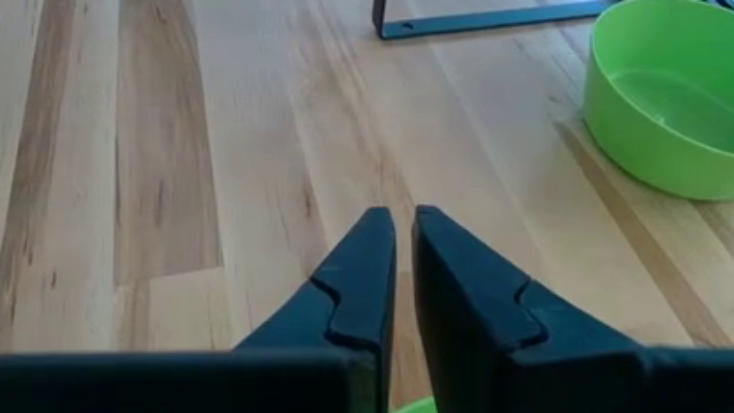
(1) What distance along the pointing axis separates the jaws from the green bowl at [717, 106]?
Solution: About 213 mm
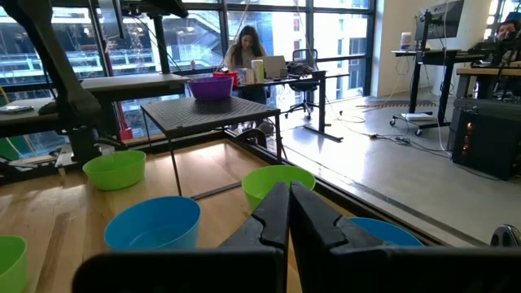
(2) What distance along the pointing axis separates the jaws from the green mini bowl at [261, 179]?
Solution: About 332 mm
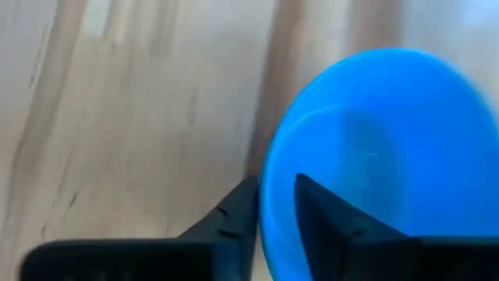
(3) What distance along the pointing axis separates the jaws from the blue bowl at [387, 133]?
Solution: About 22 mm
